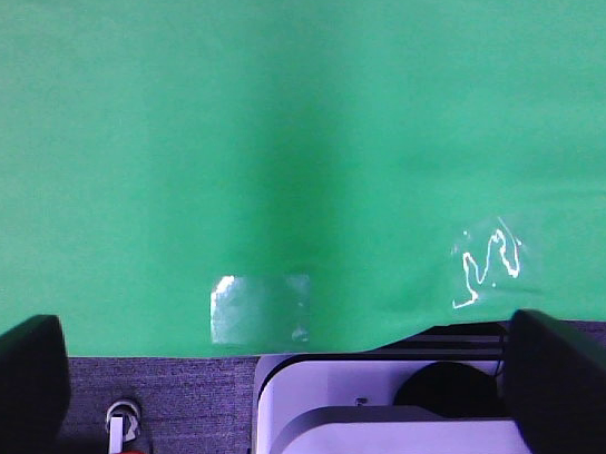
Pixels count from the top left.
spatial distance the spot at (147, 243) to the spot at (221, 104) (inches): 4
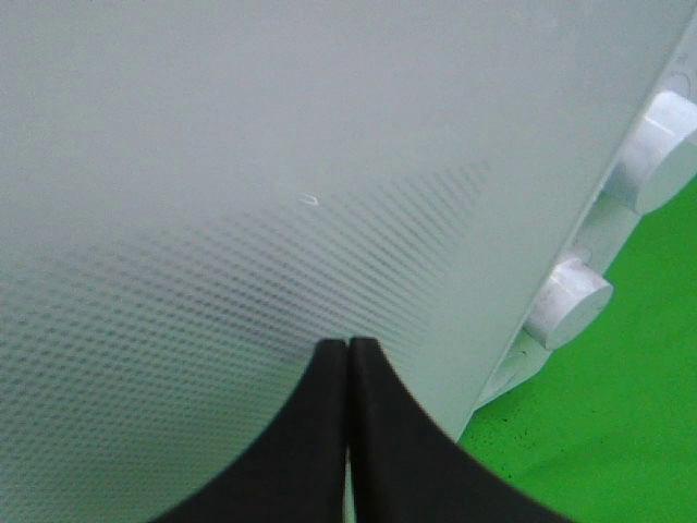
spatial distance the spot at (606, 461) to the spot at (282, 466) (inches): 13
